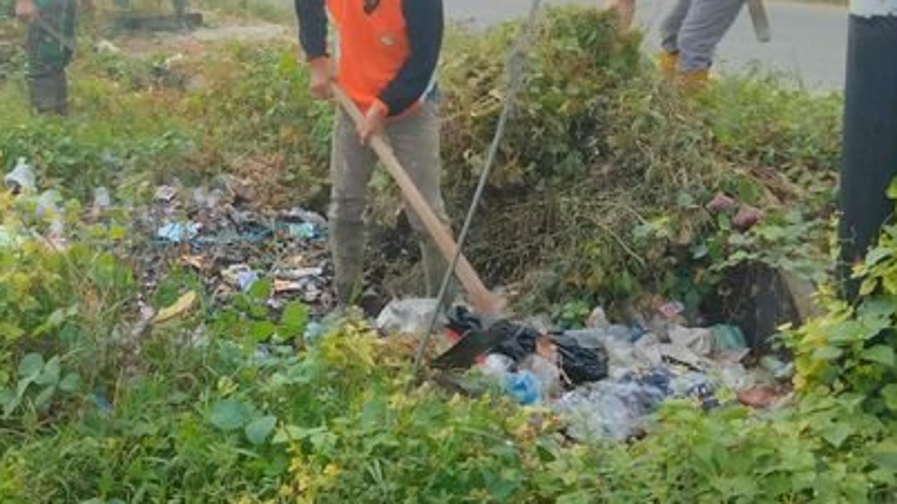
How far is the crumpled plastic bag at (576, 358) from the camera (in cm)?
379.5
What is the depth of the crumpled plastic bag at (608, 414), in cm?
347.0
